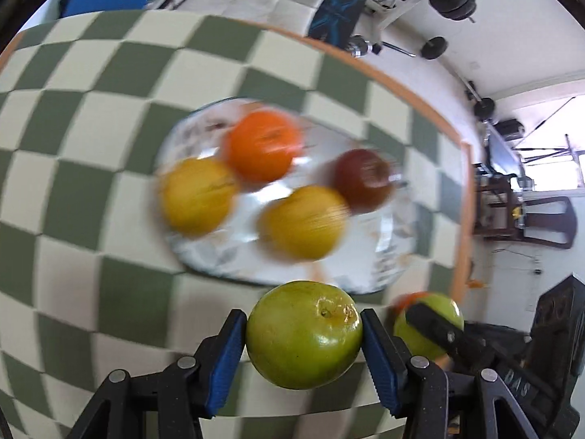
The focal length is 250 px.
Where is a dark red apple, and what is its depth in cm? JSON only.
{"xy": [363, 179], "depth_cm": 19.7}
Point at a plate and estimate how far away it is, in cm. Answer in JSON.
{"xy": [202, 257], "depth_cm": 18.4}
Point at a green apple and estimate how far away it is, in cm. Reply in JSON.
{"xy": [303, 336], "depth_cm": 9.2}
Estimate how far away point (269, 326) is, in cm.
9.6
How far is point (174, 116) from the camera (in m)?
0.18
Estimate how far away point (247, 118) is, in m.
0.17
